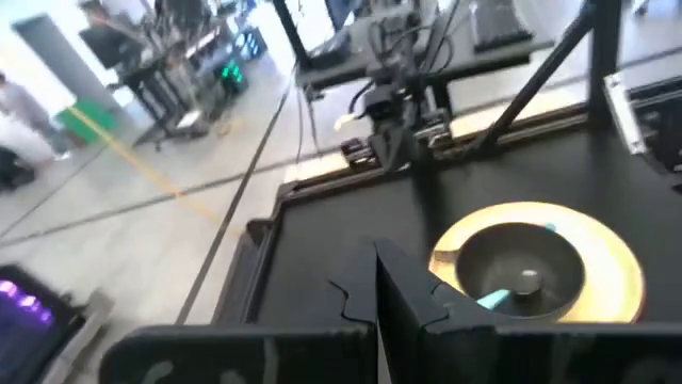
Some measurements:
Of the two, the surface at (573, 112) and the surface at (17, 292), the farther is the surface at (17, 292).
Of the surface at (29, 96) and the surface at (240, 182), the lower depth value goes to the surface at (240, 182).
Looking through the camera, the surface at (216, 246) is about 2.36 m away.
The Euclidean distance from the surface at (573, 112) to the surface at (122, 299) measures 2.64 m.
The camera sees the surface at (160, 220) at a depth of 2.93 m.
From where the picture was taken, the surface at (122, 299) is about 2.26 m away.
